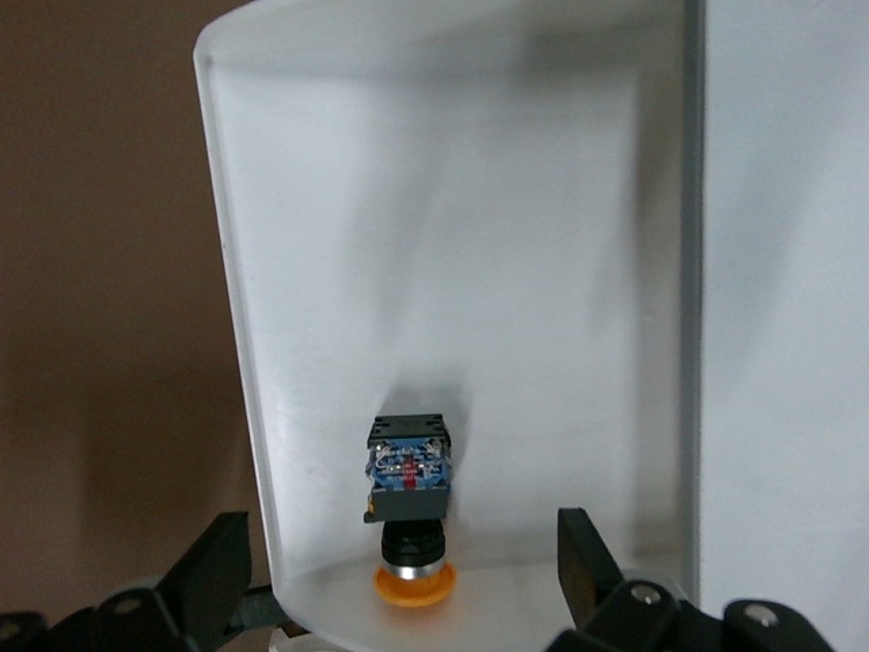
Along where the gripper points, the separation between its tips and the button is 5 centimeters.
